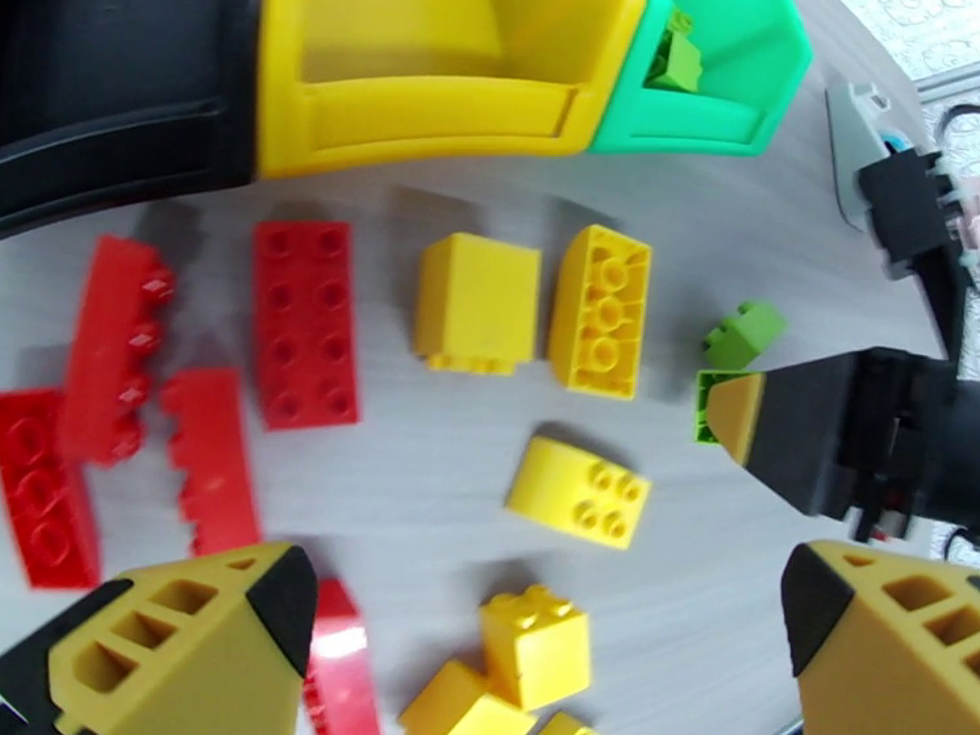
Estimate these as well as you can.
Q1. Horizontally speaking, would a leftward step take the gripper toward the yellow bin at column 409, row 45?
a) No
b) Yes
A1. b

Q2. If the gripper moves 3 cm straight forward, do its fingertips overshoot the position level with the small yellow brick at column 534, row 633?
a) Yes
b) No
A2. b

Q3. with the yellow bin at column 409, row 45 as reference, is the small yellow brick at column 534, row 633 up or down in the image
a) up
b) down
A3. b

